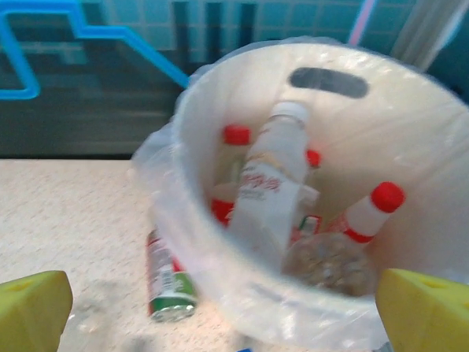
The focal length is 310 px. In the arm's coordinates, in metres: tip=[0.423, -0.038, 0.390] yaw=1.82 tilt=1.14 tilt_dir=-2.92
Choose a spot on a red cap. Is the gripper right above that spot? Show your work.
Red cap: pixel (387, 196)
Where the gripper would land: below the image
Offset right in the image ≈ 0.183 m
Offset up in the image ≈ 0.151 m
Image right, in the arm's axes = (cos(yaw), sin(yaw)) = (cos(1.82), sin(1.82)) = (-0.247, 0.969)
Image up, in the arm's axes = (-sin(yaw), cos(yaw)) = (-0.969, -0.247)
Move = offset right × image right + offset up × image up = 0.183 × (-0.247, 0.969) + 0.151 × (-0.969, -0.247) = (-0.192, 0.140) m
Goal = tip + move = (0.423, -0.038) + (-0.192, 0.140) = (0.231, 0.102) m
Length of the move = √((-0.192)² + 0.140²) = 0.238 m
Lined up (within 0.02 m)? 0.238 ≥ 0.02, so no
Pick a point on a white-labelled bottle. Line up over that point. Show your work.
White-labelled bottle: pixel (275, 170)
Where the gripper would land: below the image
Offset right in the image ≈ 0.060 m
Offset up in the image ≈ 0.157 m
Image right, in the arm's axes = (cos(yaw), sin(yaw)) = (cos(1.82), sin(1.82)) = (-0.247, 0.969)
Image up, in the arm's axes = (-sin(yaw), cos(yaw)) = (-0.969, -0.247)
Move = offset right × image right + offset up × image up = 0.060 × (-0.247, 0.969) + 0.157 × (-0.969, -0.247) = (-0.167, 0.019) m
Goal = tip + move = (0.423, -0.038) + (-0.167, 0.019) = (0.256, -0.019) m
Length of the move = √((-0.167)² + 0.019²) = 0.168 m
Lined up already (within 0.02 m)? 0.168 ≥ 0.02, so no
